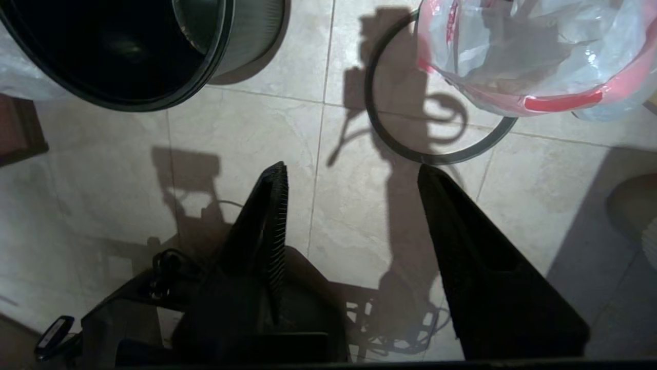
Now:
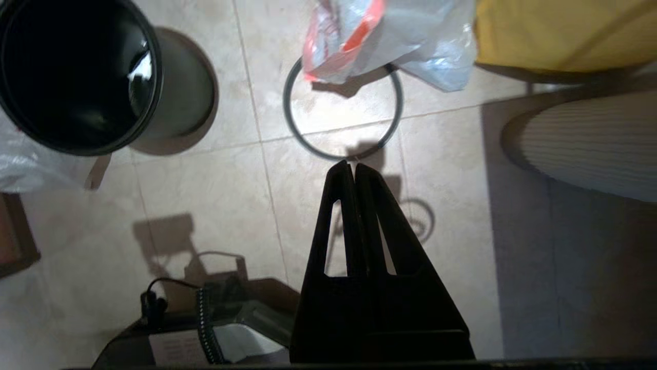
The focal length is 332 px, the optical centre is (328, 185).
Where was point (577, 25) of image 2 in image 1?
out of view
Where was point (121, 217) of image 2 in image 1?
[141, 136]
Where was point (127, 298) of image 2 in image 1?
[138, 216]
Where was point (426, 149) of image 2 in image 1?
[517, 176]
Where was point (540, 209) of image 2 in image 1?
[608, 276]
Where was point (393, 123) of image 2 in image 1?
[493, 134]
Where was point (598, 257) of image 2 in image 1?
[641, 337]
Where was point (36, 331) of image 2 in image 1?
[42, 217]
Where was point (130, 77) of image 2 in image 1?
out of view
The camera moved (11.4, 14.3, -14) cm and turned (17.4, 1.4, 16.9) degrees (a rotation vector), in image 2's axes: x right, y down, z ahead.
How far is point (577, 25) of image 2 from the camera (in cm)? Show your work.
Match in image 1: out of view, so can't triangulate
Depth by eye ≈ 44.9 cm
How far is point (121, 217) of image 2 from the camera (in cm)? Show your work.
Match in image 1: (141, 136)
Lens distortion: small
Without the rotation = (141, 136) rotated by (-17.4, -1.4, -16.9) degrees = (134, 297)
Parallax in y = 297 − 217 = 80 px
Pixels from centre = 297 − 185 = 112 px
Depth = (focal length × move down − pixels from centre × move ahead) / parallax = (332 × 14.3 − 112 × (-14)) / 80 = (4747.6 − (-1568)) / 80 = 6315.6 / 80 = 78.9 cm
